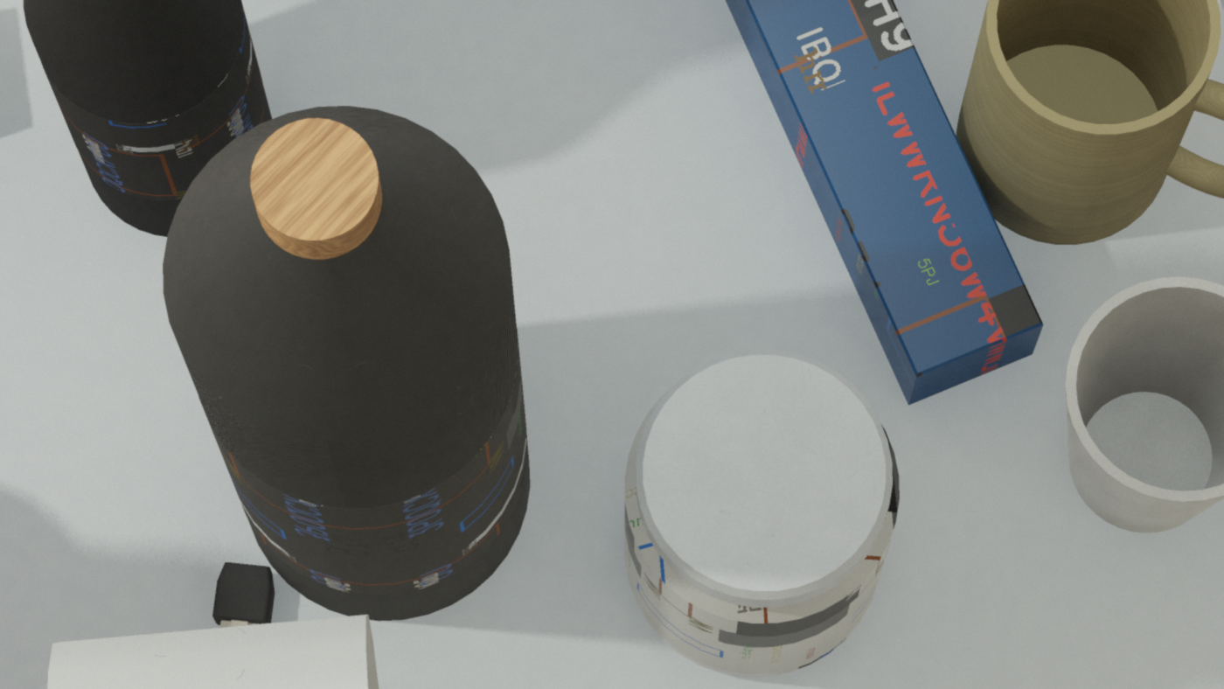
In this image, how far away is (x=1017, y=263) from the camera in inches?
50.87

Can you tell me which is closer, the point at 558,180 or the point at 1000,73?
the point at 1000,73

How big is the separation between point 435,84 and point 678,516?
0.210 metres

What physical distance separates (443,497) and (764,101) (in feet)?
0.756

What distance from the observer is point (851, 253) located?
1.270 metres

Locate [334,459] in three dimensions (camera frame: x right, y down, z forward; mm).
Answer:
(-71, 29, 1058)

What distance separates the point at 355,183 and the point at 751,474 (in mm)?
226

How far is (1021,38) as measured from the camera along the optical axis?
1290mm

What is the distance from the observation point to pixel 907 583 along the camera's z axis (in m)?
1.266

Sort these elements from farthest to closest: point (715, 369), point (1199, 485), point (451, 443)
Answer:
point (1199, 485) → point (715, 369) → point (451, 443)

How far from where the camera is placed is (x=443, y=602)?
125.5 cm

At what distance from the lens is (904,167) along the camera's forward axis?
1.262m

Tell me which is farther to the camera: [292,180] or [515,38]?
[515,38]

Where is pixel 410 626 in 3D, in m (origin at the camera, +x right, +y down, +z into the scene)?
(-0.061, 0.086, 1.263)

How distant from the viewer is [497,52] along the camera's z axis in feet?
4.299

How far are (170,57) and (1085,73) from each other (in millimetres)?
310

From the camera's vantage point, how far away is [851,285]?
1290 mm
